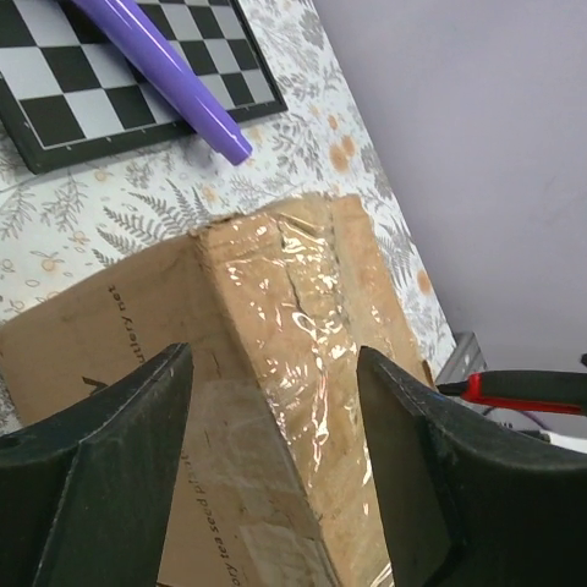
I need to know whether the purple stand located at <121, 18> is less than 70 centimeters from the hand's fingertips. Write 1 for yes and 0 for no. 1
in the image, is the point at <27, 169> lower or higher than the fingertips higher
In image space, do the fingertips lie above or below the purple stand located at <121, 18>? below
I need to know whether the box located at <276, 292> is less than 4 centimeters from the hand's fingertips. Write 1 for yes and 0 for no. 1
